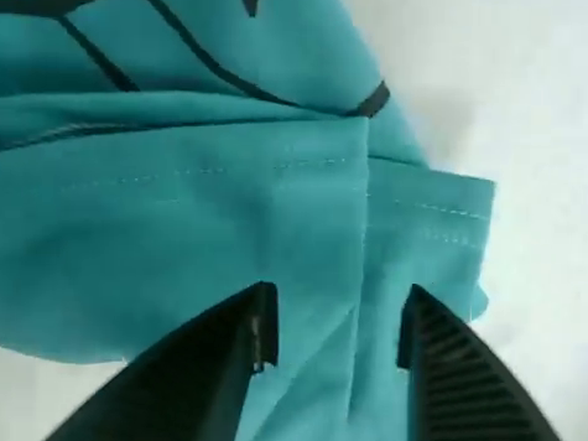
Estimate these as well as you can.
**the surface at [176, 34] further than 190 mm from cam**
no

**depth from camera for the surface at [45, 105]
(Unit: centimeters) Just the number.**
13.6

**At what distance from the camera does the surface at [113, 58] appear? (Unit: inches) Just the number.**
5.6

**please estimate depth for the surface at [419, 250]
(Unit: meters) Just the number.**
0.153

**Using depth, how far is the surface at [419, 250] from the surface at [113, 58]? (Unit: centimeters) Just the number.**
9.4

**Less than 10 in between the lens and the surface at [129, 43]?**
yes

